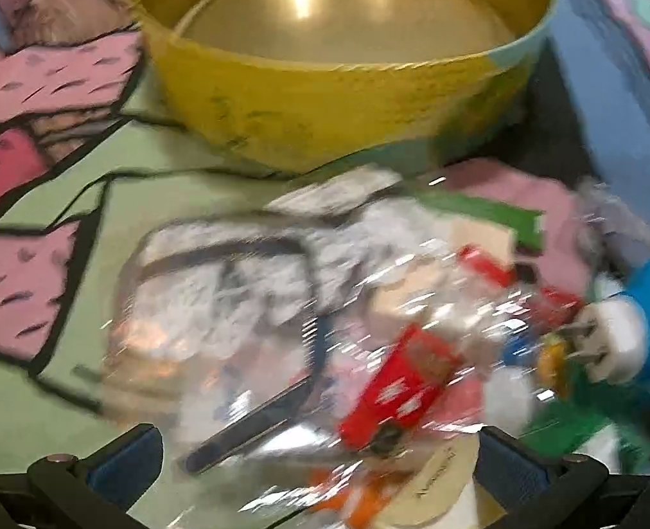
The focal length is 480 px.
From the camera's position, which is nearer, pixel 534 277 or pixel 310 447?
pixel 310 447

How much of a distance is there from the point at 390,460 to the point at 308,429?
0.108 ft

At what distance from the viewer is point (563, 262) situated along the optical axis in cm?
22.8

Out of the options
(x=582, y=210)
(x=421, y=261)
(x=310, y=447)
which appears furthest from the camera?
(x=582, y=210)

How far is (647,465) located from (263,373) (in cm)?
17.0

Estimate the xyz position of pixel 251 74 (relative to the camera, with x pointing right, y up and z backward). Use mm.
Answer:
(-33, 86, -204)

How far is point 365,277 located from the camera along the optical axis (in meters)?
0.187

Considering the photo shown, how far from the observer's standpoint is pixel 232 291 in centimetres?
19.7

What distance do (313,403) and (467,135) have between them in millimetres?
171

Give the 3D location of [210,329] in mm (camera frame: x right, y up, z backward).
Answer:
(-47, -26, -192)

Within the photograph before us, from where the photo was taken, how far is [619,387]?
165mm

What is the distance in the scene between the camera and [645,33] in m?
0.336

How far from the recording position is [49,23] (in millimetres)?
345

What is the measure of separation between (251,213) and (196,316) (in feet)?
0.186

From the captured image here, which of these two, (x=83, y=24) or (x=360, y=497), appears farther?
(x=83, y=24)

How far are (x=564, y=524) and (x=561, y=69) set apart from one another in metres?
0.338

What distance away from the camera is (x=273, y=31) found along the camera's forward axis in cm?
32.7

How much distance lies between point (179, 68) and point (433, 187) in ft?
0.472

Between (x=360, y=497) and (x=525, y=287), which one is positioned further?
(x=525, y=287)

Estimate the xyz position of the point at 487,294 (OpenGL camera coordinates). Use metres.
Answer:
(0.060, -0.010, -0.170)

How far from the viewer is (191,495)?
0.182 m

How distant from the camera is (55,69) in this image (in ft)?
1.018

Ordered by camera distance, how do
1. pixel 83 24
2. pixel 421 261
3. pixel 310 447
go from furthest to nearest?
pixel 83 24 → pixel 421 261 → pixel 310 447
